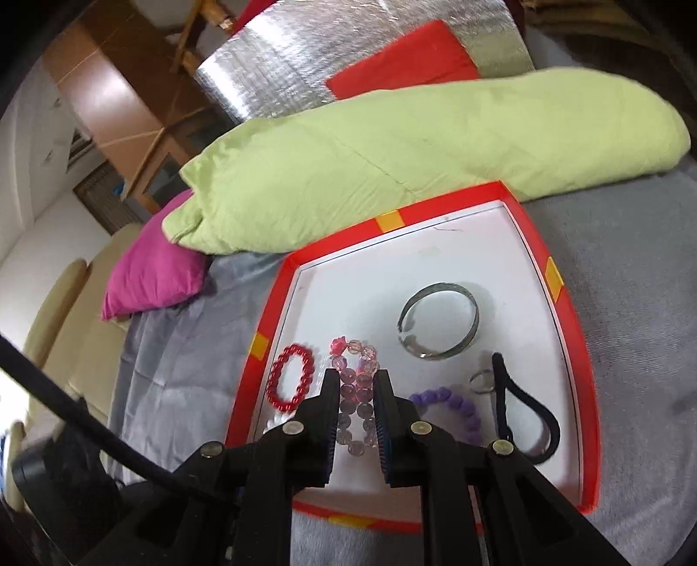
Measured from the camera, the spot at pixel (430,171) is 23.7 centimeters away.
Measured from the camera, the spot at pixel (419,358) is 18.1 centimeters away.
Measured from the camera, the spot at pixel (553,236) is 17.9 centimeters away.
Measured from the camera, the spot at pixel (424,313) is 20.1 centimeters away.
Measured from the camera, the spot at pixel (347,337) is 23.1 centimeters away.
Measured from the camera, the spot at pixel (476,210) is 23.4 centimeters away.
